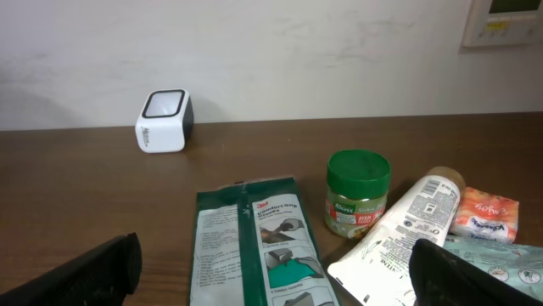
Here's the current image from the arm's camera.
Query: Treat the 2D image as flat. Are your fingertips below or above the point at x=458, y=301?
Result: above
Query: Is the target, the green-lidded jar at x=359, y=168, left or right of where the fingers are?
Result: right
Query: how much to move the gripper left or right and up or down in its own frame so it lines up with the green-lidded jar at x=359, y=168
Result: right 9.3 centimetres / down 6.4 centimetres
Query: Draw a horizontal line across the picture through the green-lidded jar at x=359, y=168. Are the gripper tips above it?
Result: no
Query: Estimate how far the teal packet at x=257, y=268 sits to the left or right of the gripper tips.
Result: left 1.2 centimetres
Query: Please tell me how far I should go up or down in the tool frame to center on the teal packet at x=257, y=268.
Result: down 14.4 centimetres
